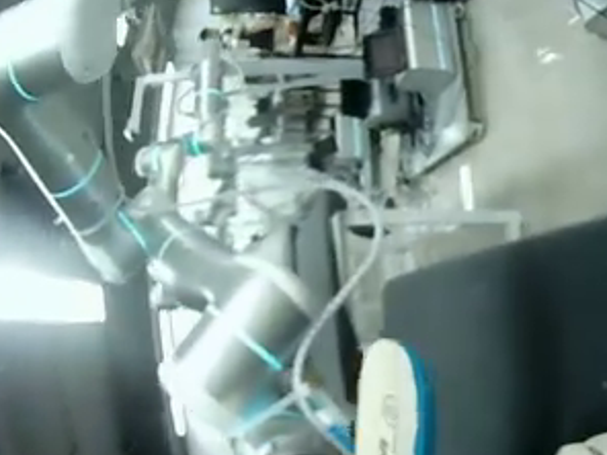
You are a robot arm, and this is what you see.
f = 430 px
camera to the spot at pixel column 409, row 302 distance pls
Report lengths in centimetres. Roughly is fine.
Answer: The camera is 62 cm from the spot at pixel column 409, row 302.
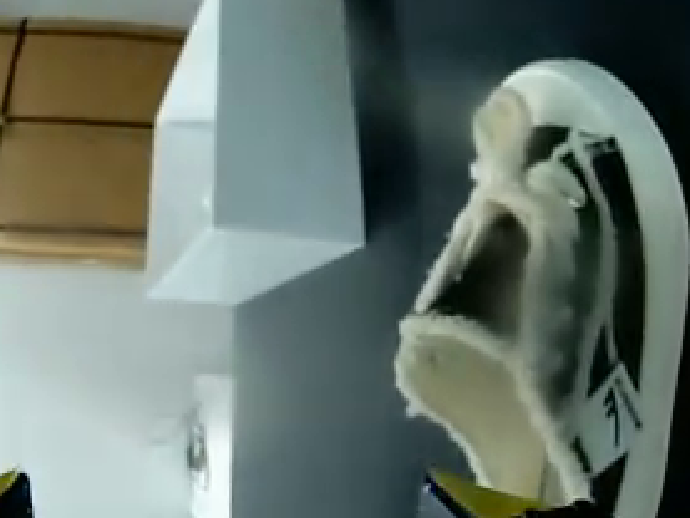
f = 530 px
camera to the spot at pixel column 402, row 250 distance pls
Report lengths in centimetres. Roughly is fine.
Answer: The camera is 43 cm from the spot at pixel column 402, row 250.
